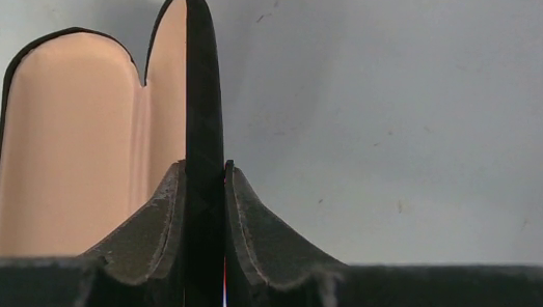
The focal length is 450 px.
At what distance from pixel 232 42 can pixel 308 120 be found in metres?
0.06

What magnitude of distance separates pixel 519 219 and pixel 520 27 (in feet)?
0.31

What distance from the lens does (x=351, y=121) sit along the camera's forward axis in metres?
0.24

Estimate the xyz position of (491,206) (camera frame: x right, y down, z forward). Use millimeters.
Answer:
(107, 26, 238)

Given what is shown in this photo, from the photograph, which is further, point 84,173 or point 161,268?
point 84,173

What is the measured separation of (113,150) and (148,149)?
0.02m

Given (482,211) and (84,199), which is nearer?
(84,199)

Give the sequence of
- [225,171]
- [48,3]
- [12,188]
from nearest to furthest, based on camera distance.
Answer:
[225,171], [12,188], [48,3]

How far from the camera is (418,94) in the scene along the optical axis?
0.774 feet

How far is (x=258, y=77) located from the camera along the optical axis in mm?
236

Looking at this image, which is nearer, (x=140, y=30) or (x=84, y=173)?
(x=84, y=173)

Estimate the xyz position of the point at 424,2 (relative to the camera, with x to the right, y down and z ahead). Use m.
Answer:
(0.077, -0.077, 0.234)

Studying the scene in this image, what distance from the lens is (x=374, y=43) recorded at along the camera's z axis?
235 millimetres

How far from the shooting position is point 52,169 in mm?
177

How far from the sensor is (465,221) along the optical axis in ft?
0.78

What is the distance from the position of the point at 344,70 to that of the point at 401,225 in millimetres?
84

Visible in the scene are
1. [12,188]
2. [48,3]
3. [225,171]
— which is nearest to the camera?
[225,171]

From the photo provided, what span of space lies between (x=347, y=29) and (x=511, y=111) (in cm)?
9.0

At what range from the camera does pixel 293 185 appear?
23.8cm

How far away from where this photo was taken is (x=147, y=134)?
18.5cm

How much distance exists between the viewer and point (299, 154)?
9.34 inches

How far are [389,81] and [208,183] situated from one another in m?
0.14

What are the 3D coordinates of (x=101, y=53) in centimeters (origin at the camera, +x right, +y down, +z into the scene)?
(-7.5, -4.4, 18.7)
